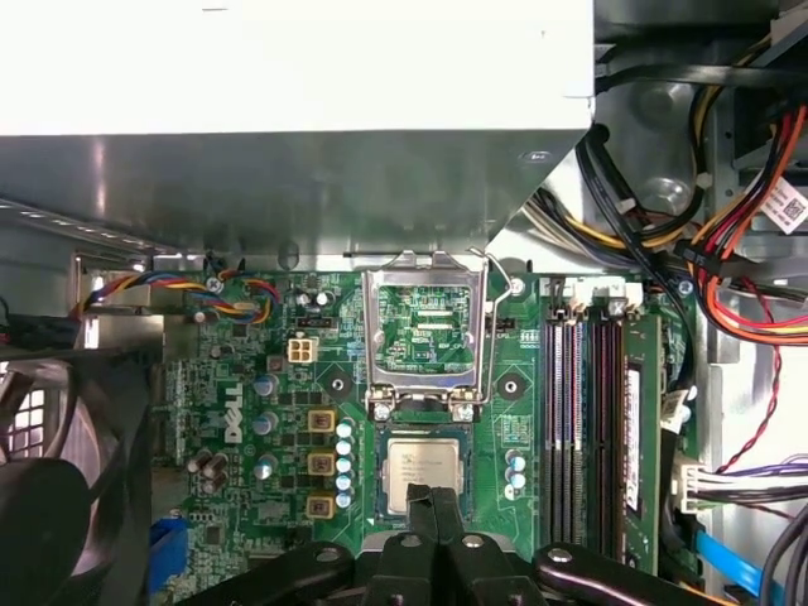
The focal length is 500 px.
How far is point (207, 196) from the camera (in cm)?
12.3
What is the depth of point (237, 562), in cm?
21.9
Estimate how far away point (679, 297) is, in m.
0.200
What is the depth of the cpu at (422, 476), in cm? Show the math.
True size: about 3.3 cm
Opposite edges: (385, 476), (462, 476)
Apparent size = 462 - 385 = 77 px
Distance = focal length * true size / apparent size = 500 * 3.3 / 77 = 21.4 cm
